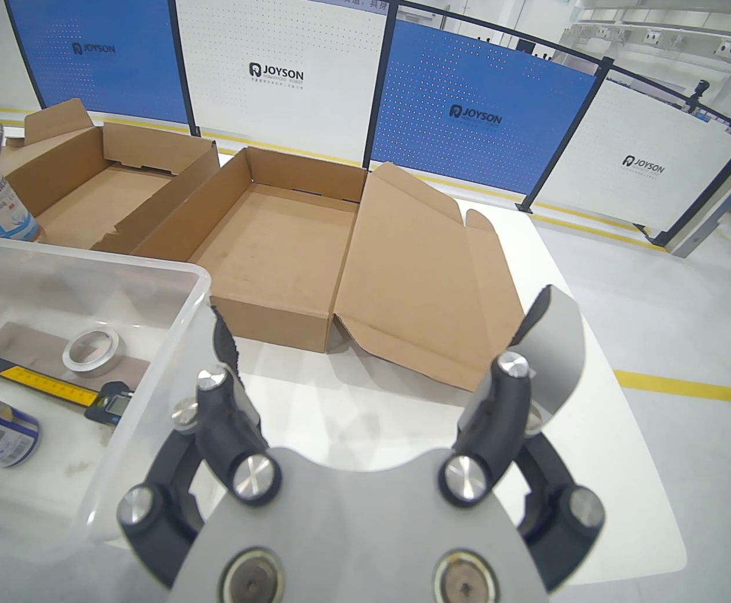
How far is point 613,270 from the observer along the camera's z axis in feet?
6.33

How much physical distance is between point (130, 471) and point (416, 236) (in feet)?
1.25

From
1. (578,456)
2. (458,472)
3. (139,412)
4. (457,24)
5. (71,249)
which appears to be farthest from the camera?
(457,24)

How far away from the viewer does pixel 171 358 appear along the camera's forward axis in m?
0.18

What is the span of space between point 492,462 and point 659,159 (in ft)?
10.36

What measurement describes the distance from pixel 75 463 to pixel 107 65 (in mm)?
3128

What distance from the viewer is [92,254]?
22.0 cm

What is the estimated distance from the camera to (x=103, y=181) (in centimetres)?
43.6

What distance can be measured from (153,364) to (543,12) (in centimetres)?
353.5

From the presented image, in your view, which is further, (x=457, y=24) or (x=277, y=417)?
(x=457, y=24)

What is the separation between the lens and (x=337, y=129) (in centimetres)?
213.4

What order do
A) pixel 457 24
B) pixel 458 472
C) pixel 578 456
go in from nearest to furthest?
pixel 458 472
pixel 578 456
pixel 457 24

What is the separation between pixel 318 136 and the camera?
7.178ft

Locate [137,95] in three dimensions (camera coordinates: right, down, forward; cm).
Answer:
(-185.5, -166.4, 203.4)

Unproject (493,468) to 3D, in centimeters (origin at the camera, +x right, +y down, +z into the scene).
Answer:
(3.0, 3.9, 6.4)

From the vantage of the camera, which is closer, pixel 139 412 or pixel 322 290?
pixel 139 412

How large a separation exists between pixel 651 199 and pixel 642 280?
0.86 meters

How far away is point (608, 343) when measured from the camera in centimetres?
145.3

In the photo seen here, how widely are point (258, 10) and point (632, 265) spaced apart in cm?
323.3

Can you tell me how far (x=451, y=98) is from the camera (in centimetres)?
189.3

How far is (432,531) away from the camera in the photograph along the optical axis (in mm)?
53

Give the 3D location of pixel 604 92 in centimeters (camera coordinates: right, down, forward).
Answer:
(164.7, -142.8, 170.9)

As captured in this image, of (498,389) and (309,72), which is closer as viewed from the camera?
(498,389)
